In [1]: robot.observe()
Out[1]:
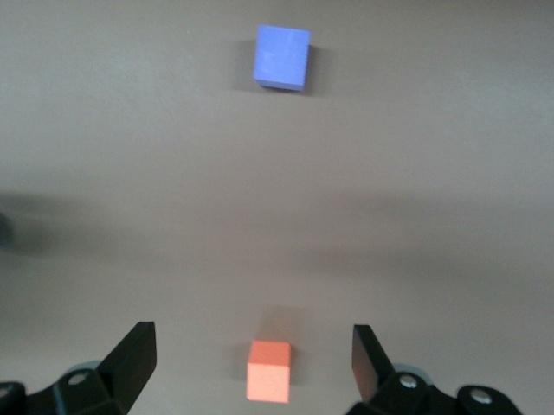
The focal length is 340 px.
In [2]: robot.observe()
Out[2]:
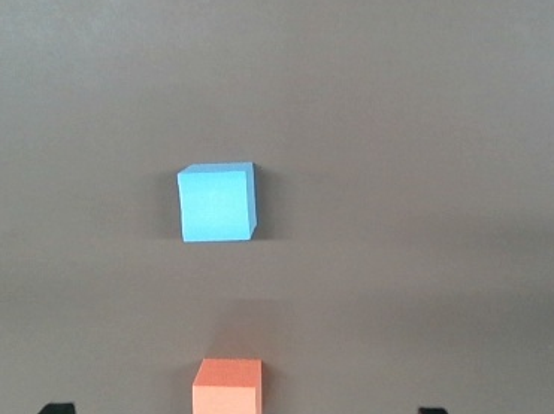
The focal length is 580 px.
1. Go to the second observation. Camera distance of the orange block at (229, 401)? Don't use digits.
Fifty-four centimetres
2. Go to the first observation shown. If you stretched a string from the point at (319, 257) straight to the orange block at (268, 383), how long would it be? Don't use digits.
Twenty centimetres
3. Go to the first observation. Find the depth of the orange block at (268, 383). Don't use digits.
Fifty centimetres
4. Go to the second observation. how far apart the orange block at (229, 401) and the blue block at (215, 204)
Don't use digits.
Nineteen centimetres
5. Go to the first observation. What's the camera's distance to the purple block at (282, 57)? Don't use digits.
Thirty-nine centimetres
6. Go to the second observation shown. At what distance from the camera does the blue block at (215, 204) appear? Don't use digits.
Forty-nine centimetres
